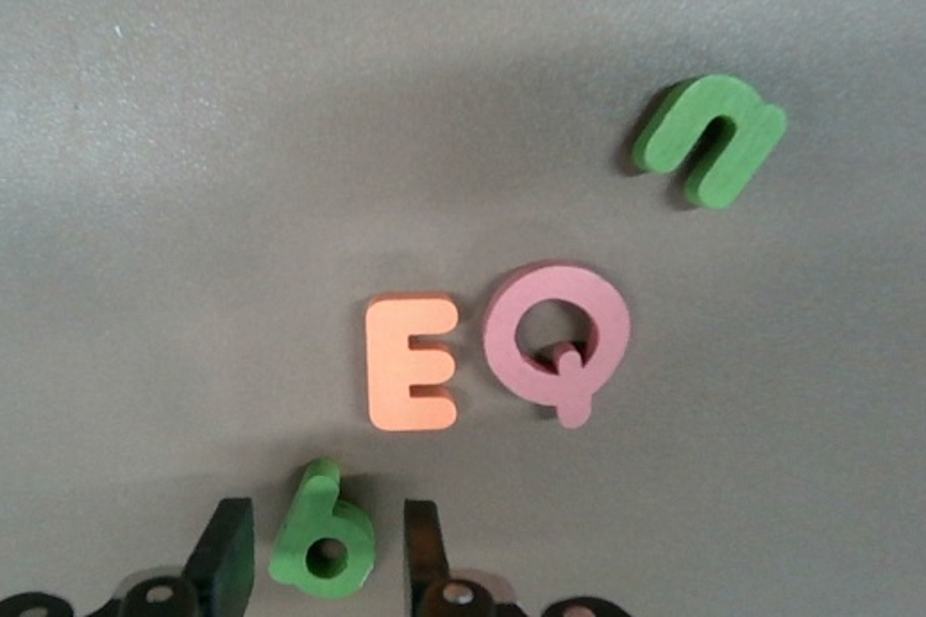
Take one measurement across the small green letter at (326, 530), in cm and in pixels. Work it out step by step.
True span ≈ 2.4 cm
Opposite edges: (287, 515), (377, 550)
Span in the image = √((377 − 287)² + (550 − 515)²) = 97 px
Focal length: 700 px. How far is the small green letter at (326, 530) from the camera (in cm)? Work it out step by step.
Depth = focal length × true span / span in the image = 700 × 2.4 / 97 = 17.3 cm
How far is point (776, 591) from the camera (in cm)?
18.1
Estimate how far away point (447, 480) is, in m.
0.175
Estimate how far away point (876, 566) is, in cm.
17.8
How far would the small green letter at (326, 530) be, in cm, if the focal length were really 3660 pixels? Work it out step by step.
Depth = focal length × true span / span in the image = 3660 × 2.4 / 97 = 90.6 cm
